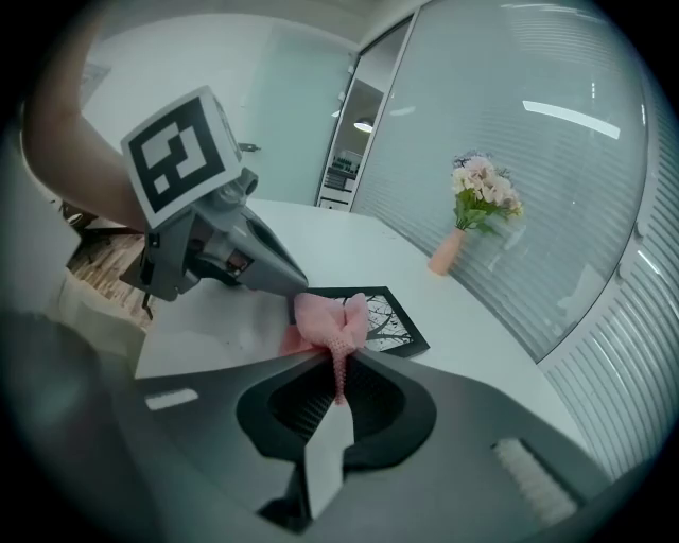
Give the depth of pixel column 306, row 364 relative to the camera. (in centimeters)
7.7 centimeters
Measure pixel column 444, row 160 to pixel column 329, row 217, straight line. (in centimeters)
44.6 centimeters
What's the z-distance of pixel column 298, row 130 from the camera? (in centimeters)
128.0 centimeters
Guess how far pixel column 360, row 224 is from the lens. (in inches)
21.7 inches
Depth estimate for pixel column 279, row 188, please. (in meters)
1.549 meters
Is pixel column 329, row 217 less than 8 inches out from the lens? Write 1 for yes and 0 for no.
0
